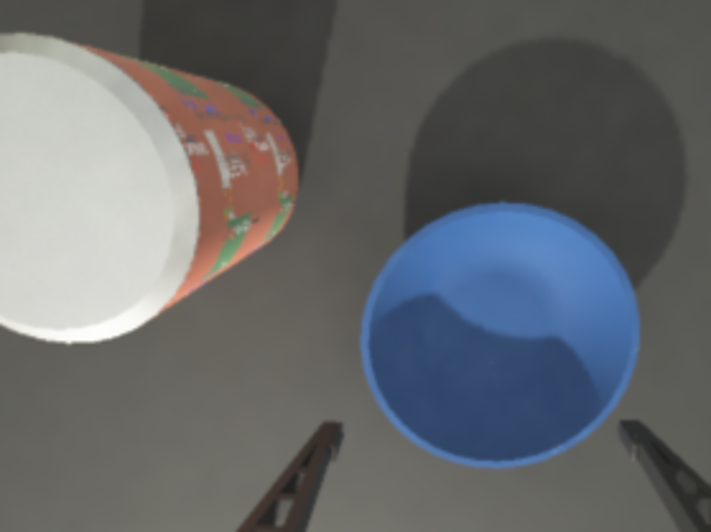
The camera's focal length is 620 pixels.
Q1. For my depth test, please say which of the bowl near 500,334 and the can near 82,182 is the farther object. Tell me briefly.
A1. The bowl, I'd say.

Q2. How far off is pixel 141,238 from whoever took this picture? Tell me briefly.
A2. 5.7 inches.

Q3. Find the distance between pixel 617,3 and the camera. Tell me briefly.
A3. Maybe 9.2 inches.

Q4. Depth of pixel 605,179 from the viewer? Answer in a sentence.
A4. It's 9.7 inches away.

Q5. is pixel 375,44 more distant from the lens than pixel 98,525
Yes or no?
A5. No.

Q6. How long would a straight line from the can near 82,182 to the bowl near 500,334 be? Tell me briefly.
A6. Looks like 6.8 inches.

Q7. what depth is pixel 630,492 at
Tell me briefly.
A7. 10.6 inches.

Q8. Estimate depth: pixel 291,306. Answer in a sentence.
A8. I'd say 10.7 inches.

